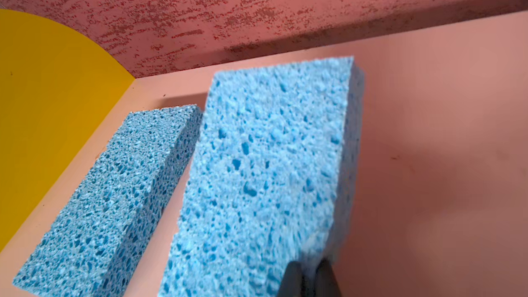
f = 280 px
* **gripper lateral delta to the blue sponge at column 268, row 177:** Left by 11 mm.
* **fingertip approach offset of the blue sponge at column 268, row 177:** 16 mm.
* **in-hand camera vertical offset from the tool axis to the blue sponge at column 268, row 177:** Up by 26 mm.
